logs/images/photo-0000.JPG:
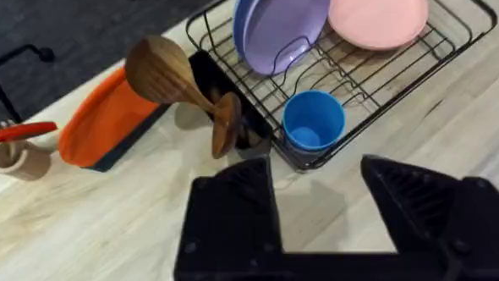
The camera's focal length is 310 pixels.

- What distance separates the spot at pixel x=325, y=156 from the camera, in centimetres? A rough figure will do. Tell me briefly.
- Approximately 50 cm.
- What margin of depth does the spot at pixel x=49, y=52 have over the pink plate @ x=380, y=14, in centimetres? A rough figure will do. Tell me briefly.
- by 102 cm
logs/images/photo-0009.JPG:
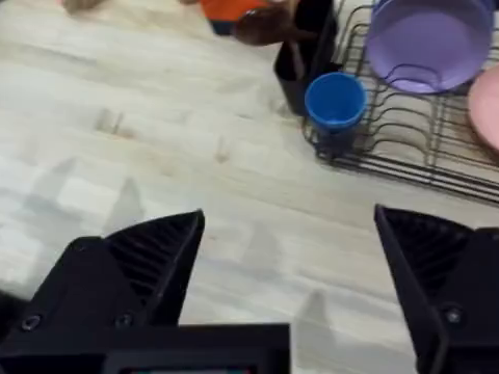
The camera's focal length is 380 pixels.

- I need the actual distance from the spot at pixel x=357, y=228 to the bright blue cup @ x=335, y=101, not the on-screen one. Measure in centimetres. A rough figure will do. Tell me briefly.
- Looks like 19 cm.
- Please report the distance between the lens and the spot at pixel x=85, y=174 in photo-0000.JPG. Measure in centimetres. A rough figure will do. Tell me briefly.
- 50 cm or so.
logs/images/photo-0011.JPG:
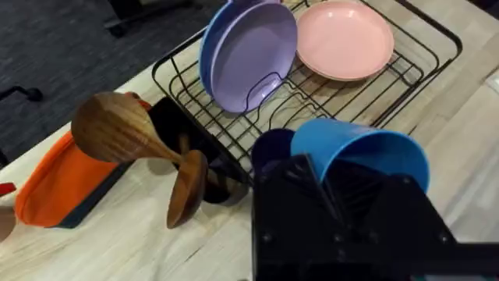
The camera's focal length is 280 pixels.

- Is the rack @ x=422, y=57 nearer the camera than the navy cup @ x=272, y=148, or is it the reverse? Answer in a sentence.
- The navy cup is nearer.
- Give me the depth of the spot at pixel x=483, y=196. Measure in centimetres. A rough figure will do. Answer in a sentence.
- The spot at pixel x=483, y=196 sits about 45 cm away.
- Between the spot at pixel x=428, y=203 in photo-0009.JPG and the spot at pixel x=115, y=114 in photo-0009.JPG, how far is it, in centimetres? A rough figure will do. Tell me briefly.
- ~54 cm
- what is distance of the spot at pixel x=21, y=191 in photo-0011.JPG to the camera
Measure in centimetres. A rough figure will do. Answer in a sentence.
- It's about 36 cm away.
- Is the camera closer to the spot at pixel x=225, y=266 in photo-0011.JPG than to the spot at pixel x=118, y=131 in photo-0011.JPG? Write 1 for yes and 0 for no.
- 0
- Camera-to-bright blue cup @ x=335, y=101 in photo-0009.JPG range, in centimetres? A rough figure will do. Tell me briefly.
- About 52 cm.
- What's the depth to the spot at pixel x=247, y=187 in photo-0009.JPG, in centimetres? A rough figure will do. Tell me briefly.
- About 60 cm from the camera.
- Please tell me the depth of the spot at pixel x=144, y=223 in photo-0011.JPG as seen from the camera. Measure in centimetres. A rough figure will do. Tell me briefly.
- Depth: 44 cm.
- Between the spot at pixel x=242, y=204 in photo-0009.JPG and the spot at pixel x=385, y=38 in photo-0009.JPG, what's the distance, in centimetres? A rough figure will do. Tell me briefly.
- Looks like 34 cm.
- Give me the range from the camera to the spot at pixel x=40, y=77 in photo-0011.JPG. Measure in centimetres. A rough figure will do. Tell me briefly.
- Approximately 159 cm.
